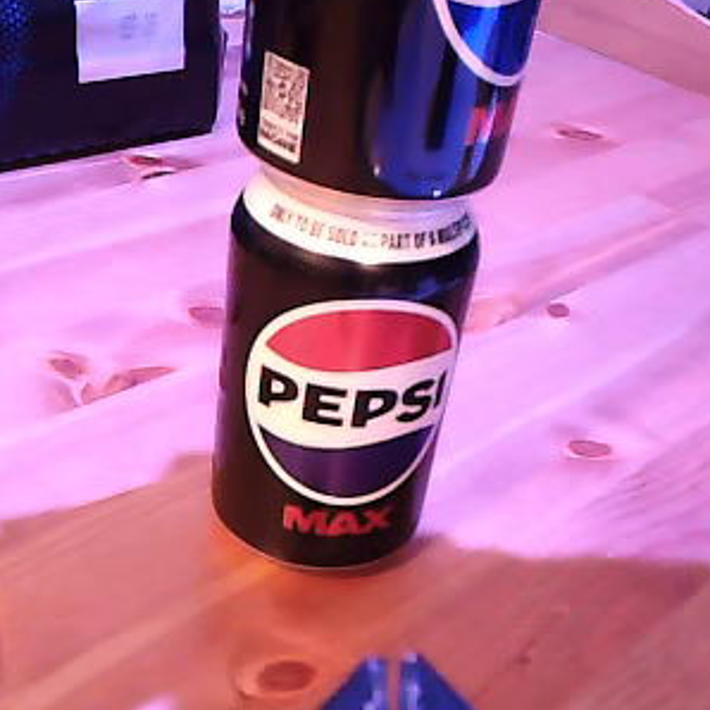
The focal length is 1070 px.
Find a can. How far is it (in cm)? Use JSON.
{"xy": [349, 287], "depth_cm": 24.9}
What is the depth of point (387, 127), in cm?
22.5
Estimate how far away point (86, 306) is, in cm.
42.0
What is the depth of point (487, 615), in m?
0.31
